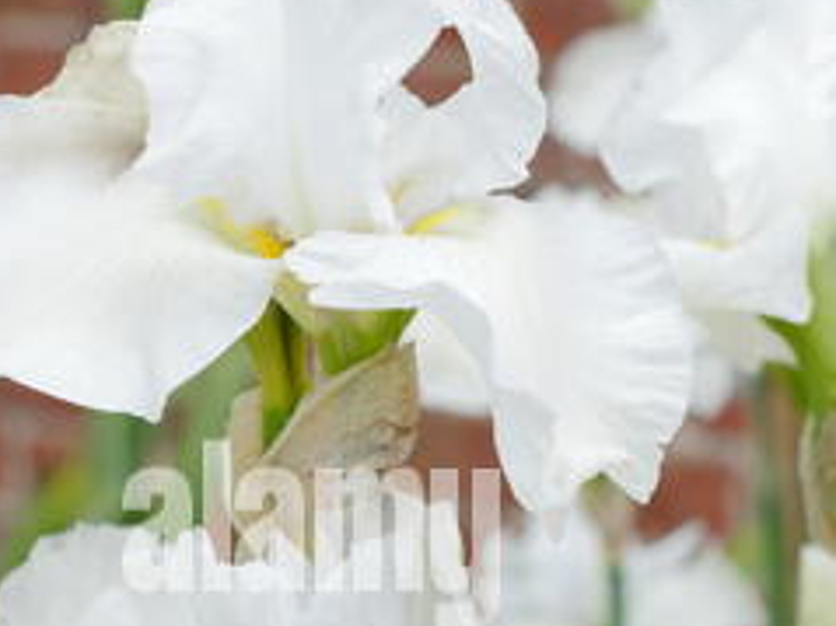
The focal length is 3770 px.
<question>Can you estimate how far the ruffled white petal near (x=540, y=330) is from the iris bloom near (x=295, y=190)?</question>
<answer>roughly 6.0 cm</answer>
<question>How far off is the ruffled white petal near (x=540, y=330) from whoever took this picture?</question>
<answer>roughly 59.5 cm</answer>
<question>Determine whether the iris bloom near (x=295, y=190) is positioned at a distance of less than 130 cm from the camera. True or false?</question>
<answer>true</answer>
